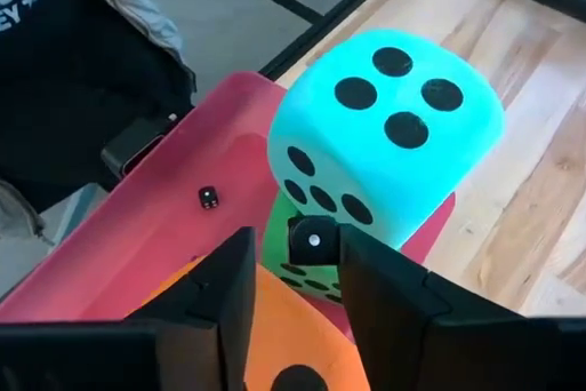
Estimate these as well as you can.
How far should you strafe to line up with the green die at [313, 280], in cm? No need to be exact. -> right by 2 centimetres
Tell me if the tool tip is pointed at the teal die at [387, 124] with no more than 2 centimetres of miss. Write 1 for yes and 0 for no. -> 0
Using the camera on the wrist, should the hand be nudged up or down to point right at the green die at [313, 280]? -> down
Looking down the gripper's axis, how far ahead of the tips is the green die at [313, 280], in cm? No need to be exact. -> roughly 10 centimetres
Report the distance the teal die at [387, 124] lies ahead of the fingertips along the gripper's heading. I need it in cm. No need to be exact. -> roughly 5 centimetres
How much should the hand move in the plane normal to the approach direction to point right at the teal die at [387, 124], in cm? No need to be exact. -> right by 4 centimetres; up by 3 centimetres
